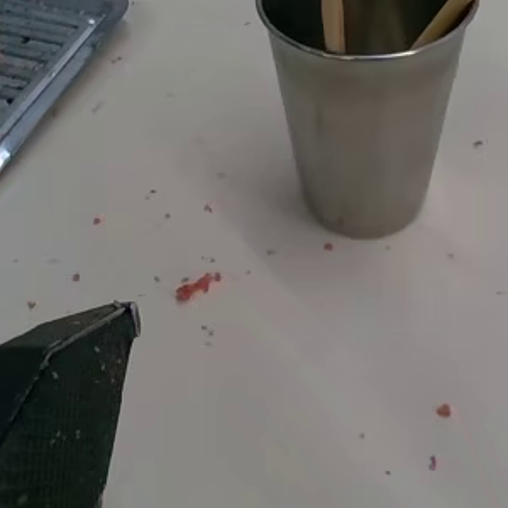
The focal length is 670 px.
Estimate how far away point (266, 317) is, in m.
0.25
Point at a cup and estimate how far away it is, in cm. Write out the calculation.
Location: (368, 105)
Endpoints: (282, 104), (457, 62)
Size in pixels = sqrt((457 - 282)**2 + (104 - 62)**2) = 180 px
True size ~ 5.9 cm
Depth = focal length * true size / size in pixels = 670 * 5.9 / 180 = 22.0 cm
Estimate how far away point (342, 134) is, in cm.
22.0
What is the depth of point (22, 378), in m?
0.07
